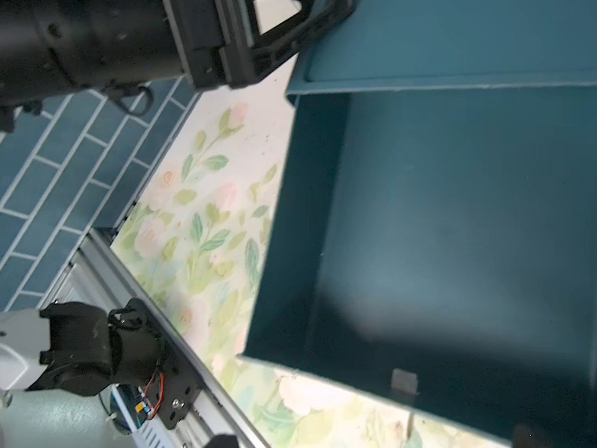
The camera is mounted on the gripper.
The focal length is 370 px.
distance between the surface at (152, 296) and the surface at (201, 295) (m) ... 0.100
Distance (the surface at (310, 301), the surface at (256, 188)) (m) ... 0.318
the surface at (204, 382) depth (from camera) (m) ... 0.499
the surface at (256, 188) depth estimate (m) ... 0.555
